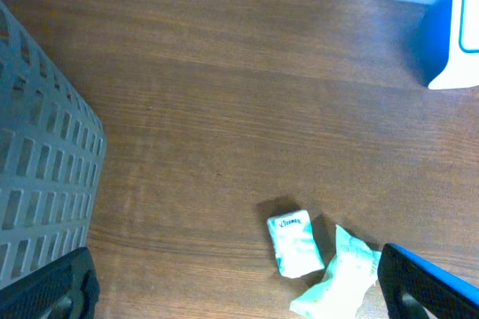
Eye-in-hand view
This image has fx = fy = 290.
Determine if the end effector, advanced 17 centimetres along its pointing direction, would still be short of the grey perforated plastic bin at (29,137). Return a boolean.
false
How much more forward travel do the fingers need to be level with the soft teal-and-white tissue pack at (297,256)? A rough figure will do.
The soft teal-and-white tissue pack at (297,256) is 19 centimetres ahead.
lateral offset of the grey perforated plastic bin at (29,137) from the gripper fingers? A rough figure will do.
I'd say 16 centimetres to the left.
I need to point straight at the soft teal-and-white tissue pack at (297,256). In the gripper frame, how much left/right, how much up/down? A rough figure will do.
In gripper coordinates, pointing the fingers straight at the soft teal-and-white tissue pack at (297,256) calls for a shift of 7 centimetres to the right and 19 centimetres down.
